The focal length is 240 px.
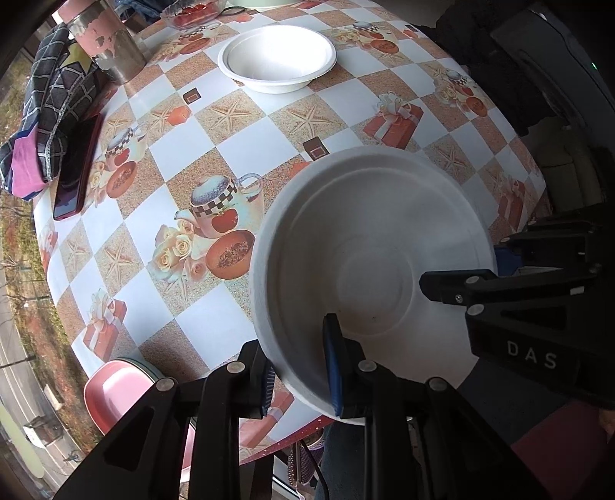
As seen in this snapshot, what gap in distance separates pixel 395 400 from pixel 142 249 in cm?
25.8

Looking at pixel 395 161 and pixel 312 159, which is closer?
pixel 395 161

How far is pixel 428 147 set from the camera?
0.774 ft

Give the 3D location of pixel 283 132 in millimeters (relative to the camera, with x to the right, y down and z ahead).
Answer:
(-20, -138, 227)

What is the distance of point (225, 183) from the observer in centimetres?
22.1

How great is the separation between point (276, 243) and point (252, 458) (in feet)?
0.879

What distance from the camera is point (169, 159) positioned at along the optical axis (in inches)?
8.63

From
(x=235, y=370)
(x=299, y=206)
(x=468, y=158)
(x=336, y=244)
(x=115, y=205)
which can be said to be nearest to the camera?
(x=235, y=370)

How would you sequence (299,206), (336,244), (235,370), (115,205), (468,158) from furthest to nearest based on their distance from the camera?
(468,158) > (115,205) > (336,244) > (299,206) > (235,370)

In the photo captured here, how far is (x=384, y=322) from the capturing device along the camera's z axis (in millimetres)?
139

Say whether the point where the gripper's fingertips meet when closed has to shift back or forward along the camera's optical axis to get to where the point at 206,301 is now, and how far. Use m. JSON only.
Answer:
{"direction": "forward", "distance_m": 0.084}

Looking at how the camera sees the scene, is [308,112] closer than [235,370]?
No

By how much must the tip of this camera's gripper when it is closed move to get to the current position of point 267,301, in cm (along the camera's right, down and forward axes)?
(-1.4, -1.9, -3.6)

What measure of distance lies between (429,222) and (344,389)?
0.109m

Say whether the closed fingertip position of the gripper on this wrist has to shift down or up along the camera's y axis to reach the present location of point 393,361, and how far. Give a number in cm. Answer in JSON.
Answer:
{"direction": "down", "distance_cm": 2.6}

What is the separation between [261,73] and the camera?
0.228 meters

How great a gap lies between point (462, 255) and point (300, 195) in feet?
0.351

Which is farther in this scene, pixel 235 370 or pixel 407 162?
pixel 407 162

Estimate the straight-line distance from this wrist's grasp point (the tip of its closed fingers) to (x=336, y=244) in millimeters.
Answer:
48

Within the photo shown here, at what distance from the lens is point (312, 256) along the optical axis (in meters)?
0.125

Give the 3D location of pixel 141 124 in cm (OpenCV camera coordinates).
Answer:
(-21.0, -18.0, 21.8)

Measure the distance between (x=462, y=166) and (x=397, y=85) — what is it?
0.141 metres

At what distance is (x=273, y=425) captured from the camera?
209mm

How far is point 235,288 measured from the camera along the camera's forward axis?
21.7 centimetres

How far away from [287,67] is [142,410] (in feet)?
1.149

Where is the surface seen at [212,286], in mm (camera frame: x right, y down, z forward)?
(-86, 24, 216)

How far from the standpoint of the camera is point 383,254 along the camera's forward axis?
0.136 m
